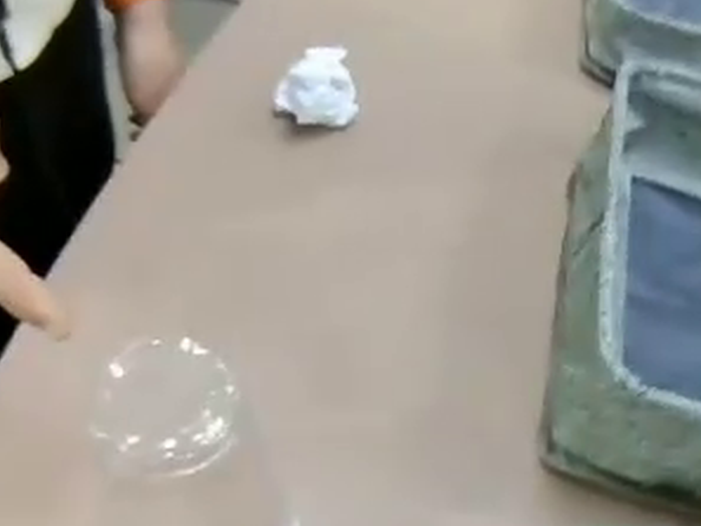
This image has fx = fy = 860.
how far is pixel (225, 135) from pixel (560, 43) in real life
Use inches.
~11.4 in.
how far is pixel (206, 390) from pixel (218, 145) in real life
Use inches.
~10.9 in.
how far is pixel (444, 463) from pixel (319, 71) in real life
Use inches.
~10.8 in.
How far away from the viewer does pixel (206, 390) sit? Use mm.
~306 mm.
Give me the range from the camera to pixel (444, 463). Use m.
~0.405 m.
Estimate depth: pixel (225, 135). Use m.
~0.559 m.
